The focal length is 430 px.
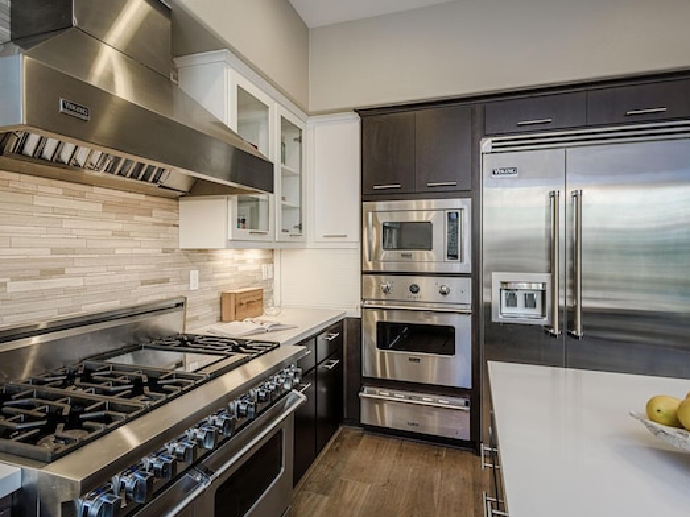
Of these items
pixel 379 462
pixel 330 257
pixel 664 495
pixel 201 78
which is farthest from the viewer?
pixel 330 257

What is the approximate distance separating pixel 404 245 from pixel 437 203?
356 mm

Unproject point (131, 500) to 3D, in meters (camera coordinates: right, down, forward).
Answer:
(-0.51, 0.57, 0.98)

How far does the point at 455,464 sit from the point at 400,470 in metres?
0.36

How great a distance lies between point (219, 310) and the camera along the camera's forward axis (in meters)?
2.56

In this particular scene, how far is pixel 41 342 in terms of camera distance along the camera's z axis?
1.46 meters

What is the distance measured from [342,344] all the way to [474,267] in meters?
1.05

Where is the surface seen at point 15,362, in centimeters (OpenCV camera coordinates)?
(-109, 34, 137)

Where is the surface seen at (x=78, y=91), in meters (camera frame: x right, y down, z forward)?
(-0.64, -0.40, 1.01)

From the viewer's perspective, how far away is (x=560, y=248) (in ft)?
8.62

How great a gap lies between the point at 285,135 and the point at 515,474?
2.51m

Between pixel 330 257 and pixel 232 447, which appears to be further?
pixel 330 257

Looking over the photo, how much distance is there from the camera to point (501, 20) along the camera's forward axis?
2.78 metres

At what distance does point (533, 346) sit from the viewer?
106 inches

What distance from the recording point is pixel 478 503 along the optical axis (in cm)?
226

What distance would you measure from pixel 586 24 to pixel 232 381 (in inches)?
110

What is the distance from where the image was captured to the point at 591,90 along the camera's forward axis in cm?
264

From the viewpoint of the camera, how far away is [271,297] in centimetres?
324

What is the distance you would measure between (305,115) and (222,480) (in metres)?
2.55

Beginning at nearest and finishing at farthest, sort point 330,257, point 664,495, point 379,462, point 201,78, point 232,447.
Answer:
point 664,495 → point 232,447 → point 201,78 → point 379,462 → point 330,257

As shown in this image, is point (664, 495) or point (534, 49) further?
point (534, 49)

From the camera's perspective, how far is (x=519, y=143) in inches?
108

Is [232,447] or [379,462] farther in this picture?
[379,462]
